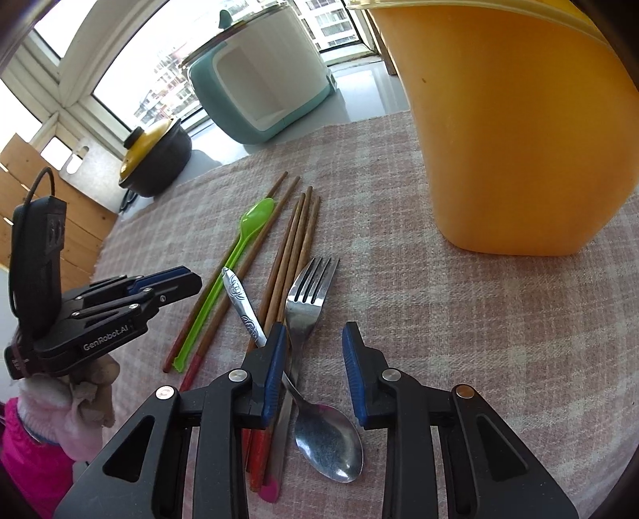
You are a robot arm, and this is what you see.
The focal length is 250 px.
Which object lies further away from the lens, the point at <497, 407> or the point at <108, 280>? The point at <108, 280>.
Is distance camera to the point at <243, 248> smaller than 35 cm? Yep.
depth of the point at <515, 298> About 10.2 cm.
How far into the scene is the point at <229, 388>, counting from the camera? About 6.9 cm.
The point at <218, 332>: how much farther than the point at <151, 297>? About 3.5 cm.
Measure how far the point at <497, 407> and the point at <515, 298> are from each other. About 6.1 cm.
